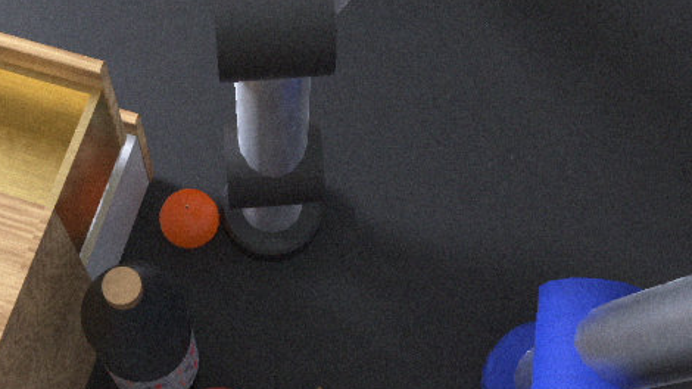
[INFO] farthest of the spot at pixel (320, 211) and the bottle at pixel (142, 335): spot at pixel (320, 211)
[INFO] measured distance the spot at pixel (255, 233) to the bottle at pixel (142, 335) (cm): 29.3
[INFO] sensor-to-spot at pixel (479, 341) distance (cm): 110.8
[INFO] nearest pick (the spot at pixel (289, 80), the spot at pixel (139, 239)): spot at pixel (289, 80)
